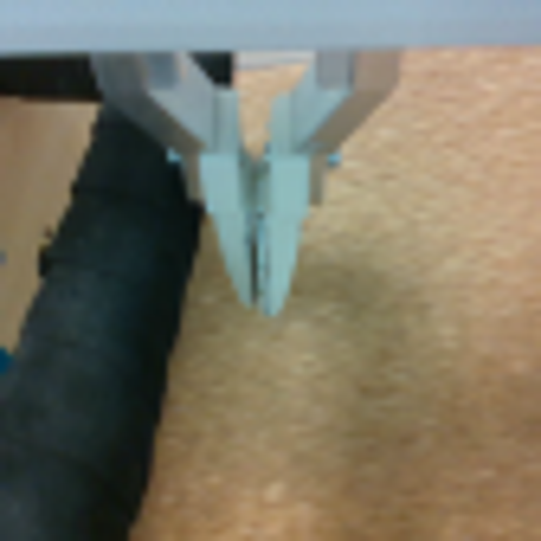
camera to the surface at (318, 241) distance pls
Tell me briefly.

I'd say 32.8 cm.

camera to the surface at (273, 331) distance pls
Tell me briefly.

I'd say 30.6 cm.

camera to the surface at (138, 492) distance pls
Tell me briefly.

I'd say 26.6 cm.

